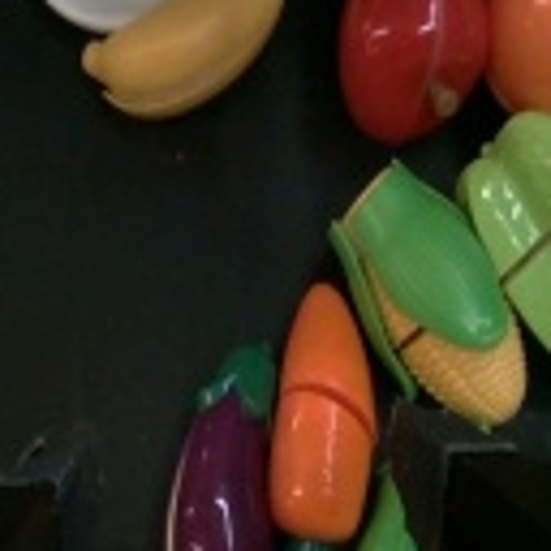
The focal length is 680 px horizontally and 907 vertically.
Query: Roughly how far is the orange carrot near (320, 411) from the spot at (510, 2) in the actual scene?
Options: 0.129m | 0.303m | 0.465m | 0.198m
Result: 0.129m
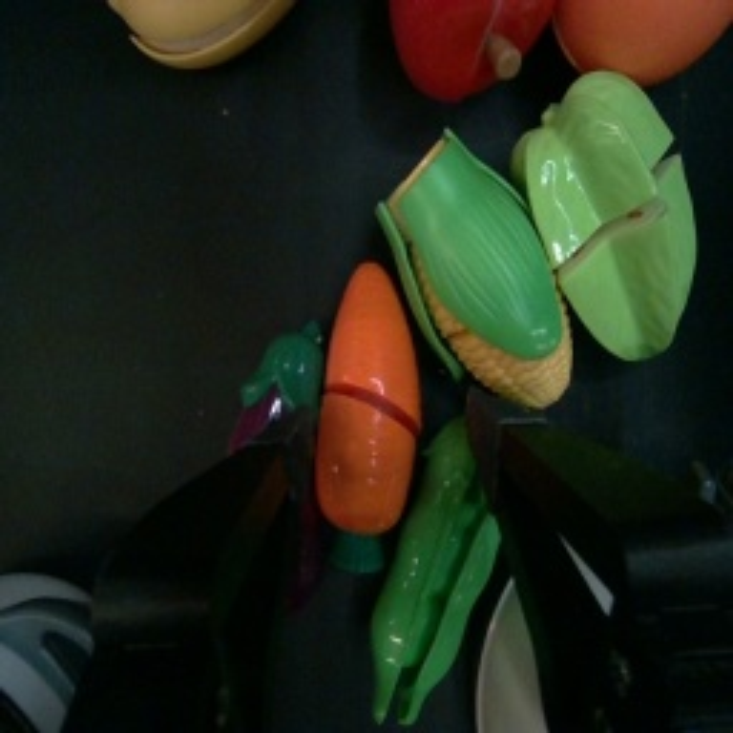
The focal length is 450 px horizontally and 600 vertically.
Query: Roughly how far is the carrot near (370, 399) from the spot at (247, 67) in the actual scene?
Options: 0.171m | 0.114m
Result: 0.114m
